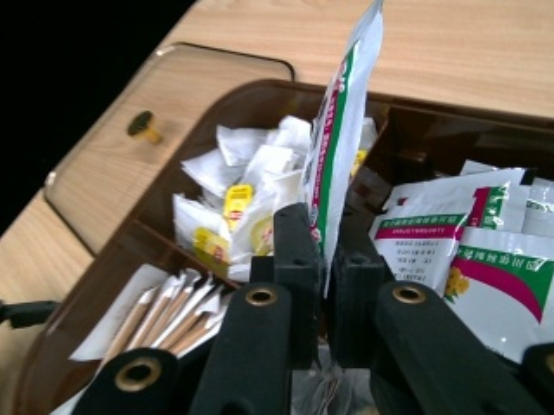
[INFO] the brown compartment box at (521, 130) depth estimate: 6.5 inches
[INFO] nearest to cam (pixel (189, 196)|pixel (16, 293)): pixel (189, 196)
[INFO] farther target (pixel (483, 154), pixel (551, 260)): pixel (483, 154)
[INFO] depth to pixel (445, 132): 7.6 inches
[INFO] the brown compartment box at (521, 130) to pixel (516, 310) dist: 3.1 inches
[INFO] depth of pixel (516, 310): 5.5 inches
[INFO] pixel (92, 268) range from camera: 9.3 inches
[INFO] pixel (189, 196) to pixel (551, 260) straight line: 8.2 inches
